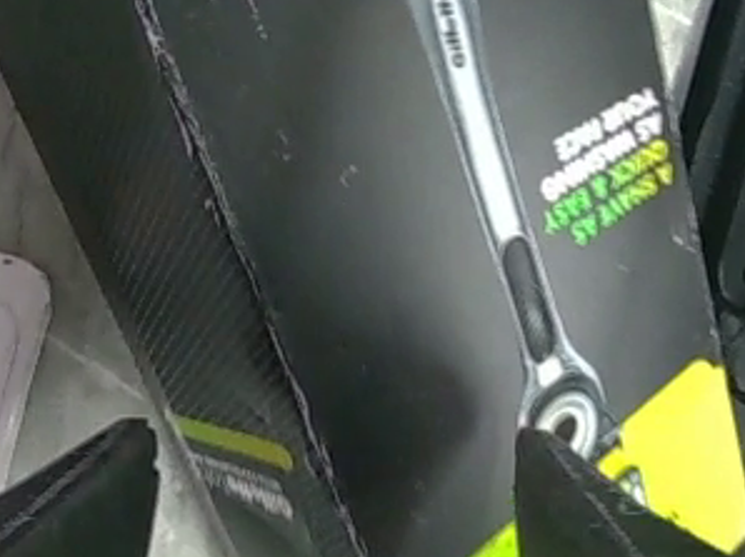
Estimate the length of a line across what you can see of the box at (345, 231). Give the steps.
Real span ≈ 10.6 cm
Edge pixels: (128, 332), (662, 86)
Span in the image = √((662 − 128)² + (332 − 86)²) = 588 px
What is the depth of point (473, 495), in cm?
16.2
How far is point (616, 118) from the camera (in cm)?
17.3
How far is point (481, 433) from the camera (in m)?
0.161
